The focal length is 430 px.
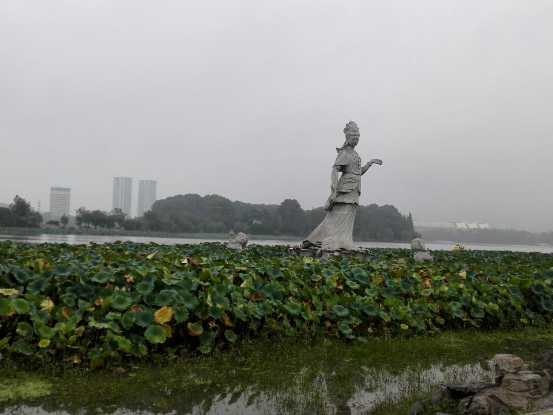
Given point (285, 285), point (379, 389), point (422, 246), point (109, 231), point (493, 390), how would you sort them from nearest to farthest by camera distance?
point (493, 390) → point (379, 389) → point (285, 285) → point (422, 246) → point (109, 231)

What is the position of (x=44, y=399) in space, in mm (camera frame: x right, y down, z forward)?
(-1607, 1330, 3019)

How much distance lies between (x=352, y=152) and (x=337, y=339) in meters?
6.22

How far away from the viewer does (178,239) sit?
27.4m

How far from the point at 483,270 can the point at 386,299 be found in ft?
9.06

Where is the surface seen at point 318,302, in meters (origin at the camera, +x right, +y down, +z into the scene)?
(0.48, 1.11, 4.96)

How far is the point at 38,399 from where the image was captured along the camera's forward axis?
119 inches

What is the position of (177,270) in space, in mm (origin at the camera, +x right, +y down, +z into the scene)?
(-1101, 705, 4830)

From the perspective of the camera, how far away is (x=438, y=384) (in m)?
3.55

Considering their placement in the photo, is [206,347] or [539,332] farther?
[539,332]

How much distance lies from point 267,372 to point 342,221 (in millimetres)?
6760

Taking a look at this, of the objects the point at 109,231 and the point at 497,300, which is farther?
the point at 109,231

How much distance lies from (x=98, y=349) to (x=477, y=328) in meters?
4.76

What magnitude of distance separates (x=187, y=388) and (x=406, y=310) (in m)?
2.96

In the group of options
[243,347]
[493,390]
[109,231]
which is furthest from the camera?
[109,231]

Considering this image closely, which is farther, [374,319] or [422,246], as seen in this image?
[422,246]

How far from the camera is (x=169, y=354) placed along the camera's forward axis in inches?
154

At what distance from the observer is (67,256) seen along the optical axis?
605 centimetres

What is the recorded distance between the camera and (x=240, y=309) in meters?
4.34

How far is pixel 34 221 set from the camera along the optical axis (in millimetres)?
35855

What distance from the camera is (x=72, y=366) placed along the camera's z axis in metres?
3.54

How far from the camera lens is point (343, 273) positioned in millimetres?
5812

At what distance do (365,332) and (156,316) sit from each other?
253cm
